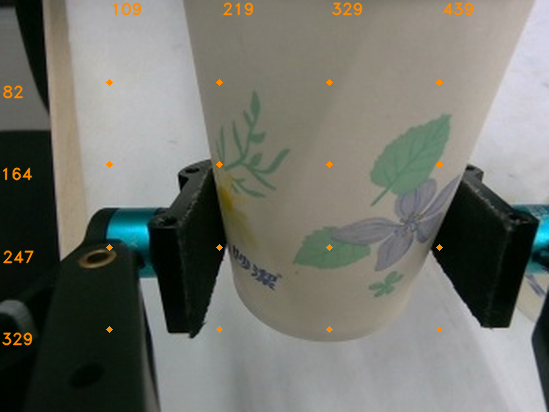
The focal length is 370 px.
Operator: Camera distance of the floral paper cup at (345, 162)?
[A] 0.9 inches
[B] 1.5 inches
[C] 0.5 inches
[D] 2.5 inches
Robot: [D] 2.5 inches
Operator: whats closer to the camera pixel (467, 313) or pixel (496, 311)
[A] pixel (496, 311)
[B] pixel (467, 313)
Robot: [A] pixel (496, 311)
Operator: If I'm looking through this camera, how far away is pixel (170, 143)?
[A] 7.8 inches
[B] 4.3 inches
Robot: [A] 7.8 inches
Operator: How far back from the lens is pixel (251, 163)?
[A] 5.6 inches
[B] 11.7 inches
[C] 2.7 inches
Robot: [C] 2.7 inches
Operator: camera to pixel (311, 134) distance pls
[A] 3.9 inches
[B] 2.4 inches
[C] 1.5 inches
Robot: [B] 2.4 inches
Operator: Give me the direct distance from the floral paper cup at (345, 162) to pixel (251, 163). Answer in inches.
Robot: 0.7 inches
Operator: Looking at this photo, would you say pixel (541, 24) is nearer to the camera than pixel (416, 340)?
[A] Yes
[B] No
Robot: [B] No
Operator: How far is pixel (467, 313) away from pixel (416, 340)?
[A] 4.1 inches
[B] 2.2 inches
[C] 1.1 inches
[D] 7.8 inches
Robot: [C] 1.1 inches
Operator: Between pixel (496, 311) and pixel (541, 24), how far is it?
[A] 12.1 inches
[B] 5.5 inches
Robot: [A] 12.1 inches
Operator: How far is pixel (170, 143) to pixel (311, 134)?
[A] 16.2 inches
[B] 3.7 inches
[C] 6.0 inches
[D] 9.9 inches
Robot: [C] 6.0 inches
